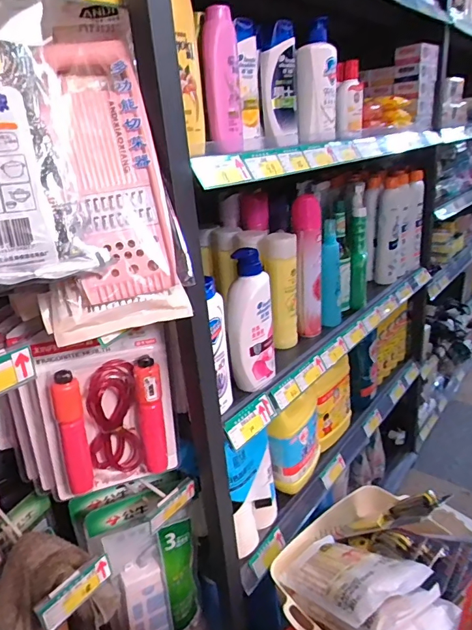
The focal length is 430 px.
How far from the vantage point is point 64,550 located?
1.750 ft

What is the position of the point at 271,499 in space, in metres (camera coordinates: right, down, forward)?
(0.064, 0.332, 0.769)

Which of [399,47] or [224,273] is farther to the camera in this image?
[399,47]

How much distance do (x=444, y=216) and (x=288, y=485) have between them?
91.7cm

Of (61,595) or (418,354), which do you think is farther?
(418,354)

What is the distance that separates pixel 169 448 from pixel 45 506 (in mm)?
246

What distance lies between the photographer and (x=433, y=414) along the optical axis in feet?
5.201

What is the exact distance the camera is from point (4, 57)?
325 millimetres

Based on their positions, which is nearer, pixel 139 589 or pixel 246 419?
pixel 246 419

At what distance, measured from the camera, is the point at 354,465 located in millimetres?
1205

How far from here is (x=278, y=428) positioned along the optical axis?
78.2 centimetres

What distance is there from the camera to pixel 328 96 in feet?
2.208

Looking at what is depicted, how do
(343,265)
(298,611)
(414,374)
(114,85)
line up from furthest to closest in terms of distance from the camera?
(414,374)
(343,265)
(298,611)
(114,85)

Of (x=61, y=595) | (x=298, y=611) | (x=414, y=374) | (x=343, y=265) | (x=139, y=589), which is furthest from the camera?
(x=414, y=374)

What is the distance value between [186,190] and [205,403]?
267 mm

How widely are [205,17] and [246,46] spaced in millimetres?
83

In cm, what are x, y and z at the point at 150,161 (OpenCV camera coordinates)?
(-8.6, -15.6, 43.3)

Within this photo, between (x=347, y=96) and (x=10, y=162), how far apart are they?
637 mm

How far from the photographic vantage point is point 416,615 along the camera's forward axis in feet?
1.783

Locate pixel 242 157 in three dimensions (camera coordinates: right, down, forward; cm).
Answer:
(0.8, -19.8, 53.7)

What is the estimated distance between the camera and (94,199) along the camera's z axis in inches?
16.73

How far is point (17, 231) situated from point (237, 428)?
40.5cm

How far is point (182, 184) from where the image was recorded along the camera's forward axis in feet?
1.471
